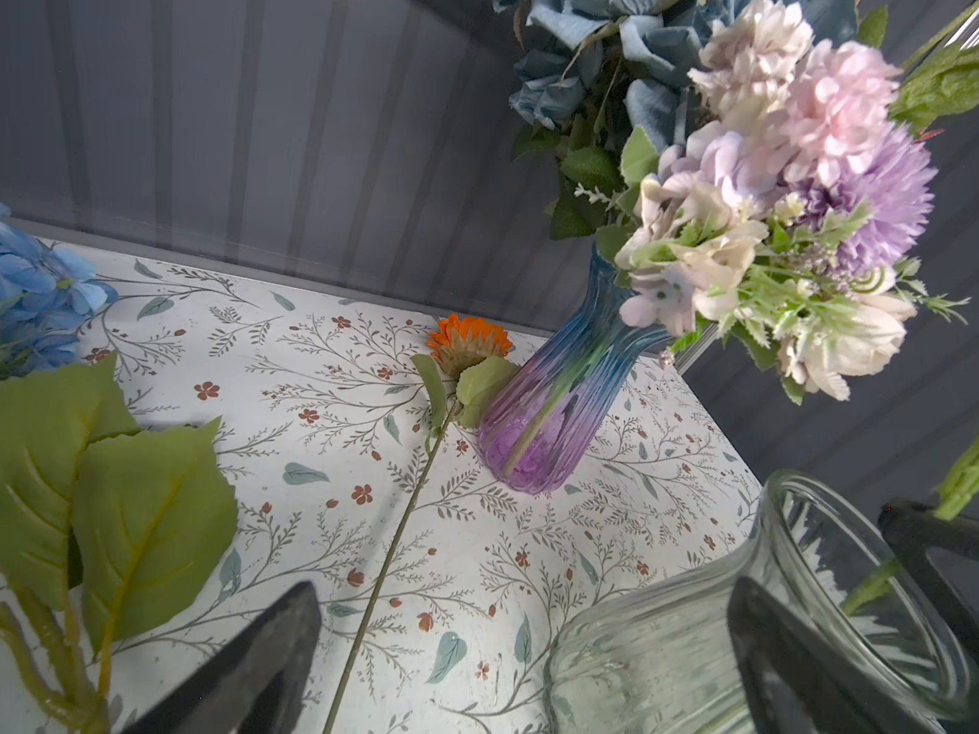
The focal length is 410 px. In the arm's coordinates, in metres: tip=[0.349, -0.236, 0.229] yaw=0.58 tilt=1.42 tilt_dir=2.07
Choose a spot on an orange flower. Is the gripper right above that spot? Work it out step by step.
Orange flower: pixel (469, 341)
Spot straight below the gripper: below the picture
Error right in the picture ≈ 0.020 m
Error up in the picture ≈ 0.315 m
Picture right, in the arm's axes = (cos(yaw), sin(yaw)) = (cos(0.58), sin(0.58)) = (0.836, 0.548)
Picture up, in the arm's axes = (-sin(yaw), cos(yaw)) = (-0.548, 0.836)
Move = error right · picture right + error up · picture up = 0.020 · (0.836, 0.548) + 0.315 · (-0.548, 0.836) = (-0.156, 0.274) m
Target = tip + move = (0.349, -0.236) + (-0.156, 0.274) = (0.193, 0.038) m
Distance to move = √((-0.156)² + 0.274²) = 0.315 m
Lined up (within 0.02 m)? 0.315 ≥ 0.02, so no
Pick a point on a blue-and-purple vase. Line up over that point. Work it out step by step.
Blue-and-purple vase: pixel (544, 413)
Spot straight below the gripper: below the picture
Error right in the picture ≈ 0.089 m
Error up in the picture ≈ 0.222 m
Picture right, in the arm's axes = (cos(yaw), sin(yaw)) = (cos(0.58), sin(0.58)) = (0.836, 0.548)
Picture up, in the arm's axes = (-sin(yaw), cos(yaw)) = (-0.548, 0.836)
Move = error right · picture right + error up · picture up = 0.089 · (0.836, 0.548) + 0.222 · (-0.548, 0.836) = (-0.047, 0.234) m
Target = tip + move = (0.349, -0.236) + (-0.047, 0.234) = (0.302, -0.002) m
Distance to move = √((-0.047)² + 0.234²) = 0.239 m
Lined up already (within 0.02 m)? 0.239 ≥ 0.02, so no
